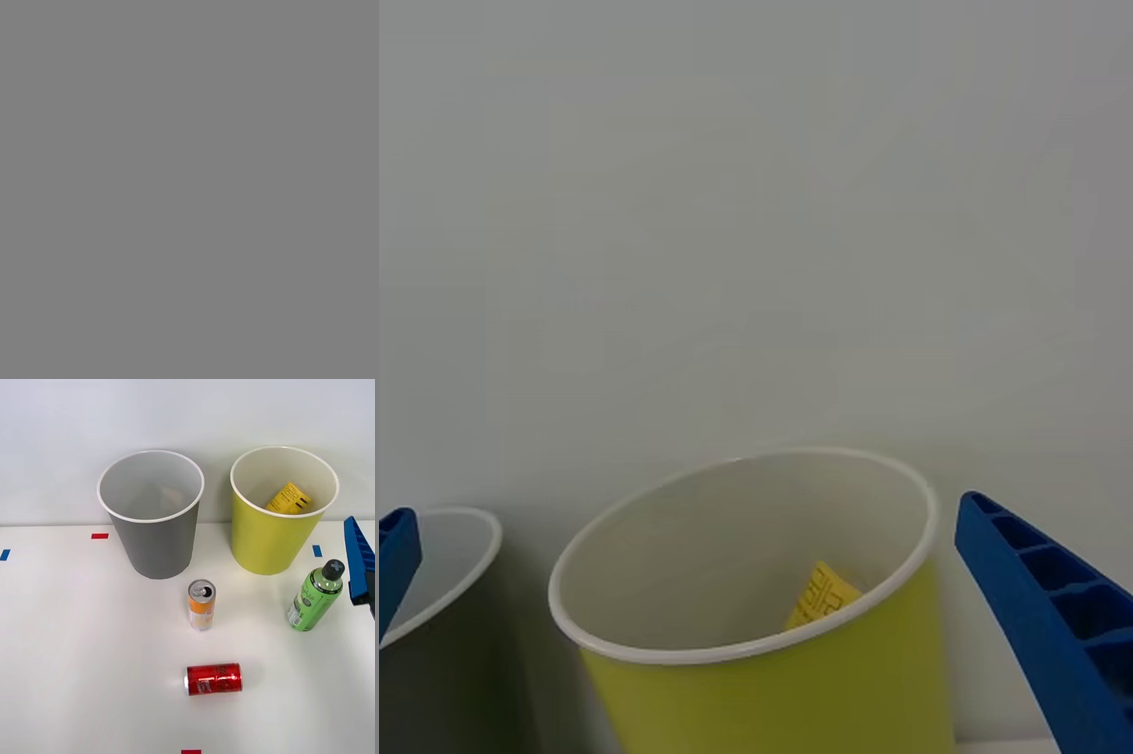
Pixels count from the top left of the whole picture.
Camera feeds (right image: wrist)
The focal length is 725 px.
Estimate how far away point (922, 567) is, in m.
0.32
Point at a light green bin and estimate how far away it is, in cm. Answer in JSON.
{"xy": [786, 752], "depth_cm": 30.3}
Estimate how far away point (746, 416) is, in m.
0.47
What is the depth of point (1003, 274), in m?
0.42
